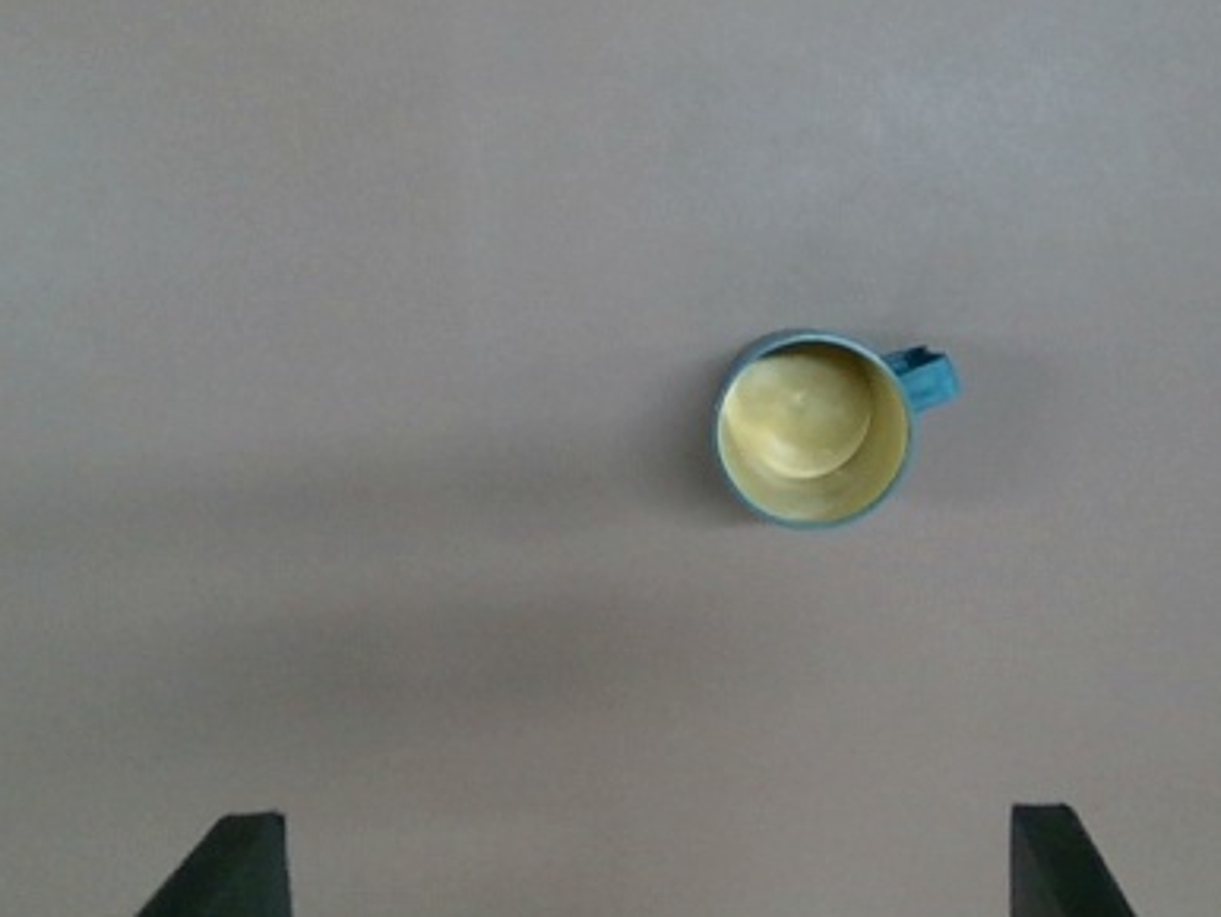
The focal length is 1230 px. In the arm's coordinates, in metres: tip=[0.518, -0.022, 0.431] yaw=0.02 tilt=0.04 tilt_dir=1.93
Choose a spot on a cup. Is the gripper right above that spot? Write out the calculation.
Cup: at (811, 425)
Going straight down, the gripper lands at: (712, 437)
Offset right in the image ≈ 0.047 m
Offset up in the image ≈ 0.002 m
Image right, in the arm's axes = (cos(yaw), sin(yaw)) = (cos(0.02), sin(0.02)) = (1.000, 0.020)
Image up, in the arm's axes = (-sin(yaw), cos(yaw)) = (-0.020, 1.000)
Move = offset right × image right + offset up × image up = 0.047 × (1.000, 0.020) + 0.002 × (-0.020, 1.000) = (0.047, 0.003) m
Target = tip + move = (0.518, -0.022) + (0.047, 0.003) = (0.565, -0.019) m
Distance to move = √(0.047² + 0.003²) = 0.047 m
Lined up (within 0.02 m)? 0.047 ≥ 0.02, so no
